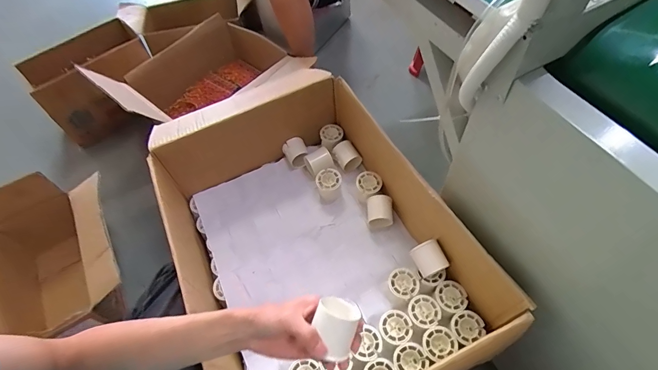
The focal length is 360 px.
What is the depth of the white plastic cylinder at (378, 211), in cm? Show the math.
Endpoints: (380, 194), (380, 228)
Actual size: about 7.3 cm
Size in pixels = 228 - 194 = 34 px
Distance from the camera = focal length * actual size / size in pixels = 360 * 7.3 / 34 = 77.3 cm
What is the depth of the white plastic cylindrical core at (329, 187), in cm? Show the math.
Endpoints: (327, 168), (327, 203)
Actual size: about 8.0 cm
Size in pixels = 203 - 168 = 35 px
Distance from the camera = focal length * actual size / size in pixels = 360 * 8.0 / 35 = 82.3 cm
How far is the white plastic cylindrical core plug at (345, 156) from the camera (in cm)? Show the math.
Endpoints: (338, 143), (355, 168)
Actual size: about 7.2 cm
Size in pixels = sqrt((355 - 338)^2 + (168 - 143)^2) = 30 px
Distance from the camera = focal length * actual size / size in pixels = 360 * 7.2 / 30 = 86.4 cm
